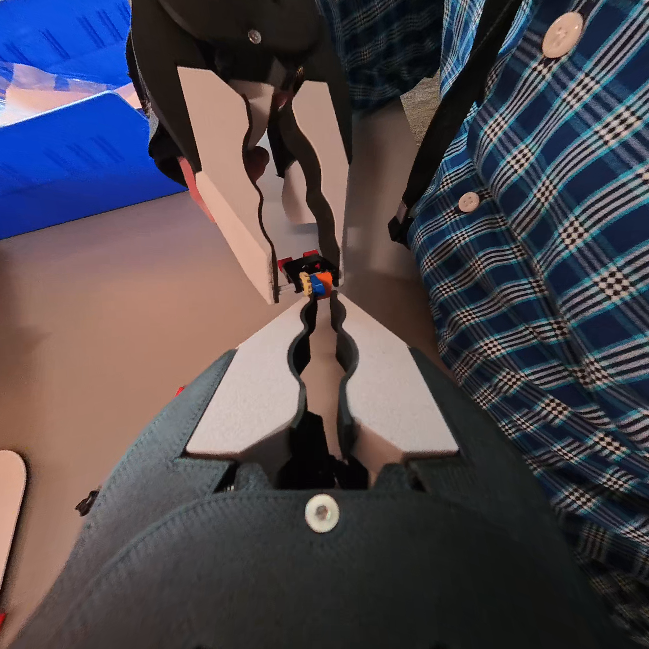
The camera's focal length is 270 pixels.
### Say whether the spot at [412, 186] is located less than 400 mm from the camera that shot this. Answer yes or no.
Yes

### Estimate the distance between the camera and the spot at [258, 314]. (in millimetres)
The camera is 237 mm from the spot at [258, 314].

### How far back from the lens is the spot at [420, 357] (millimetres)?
The camera is 91 mm from the spot at [420, 357].

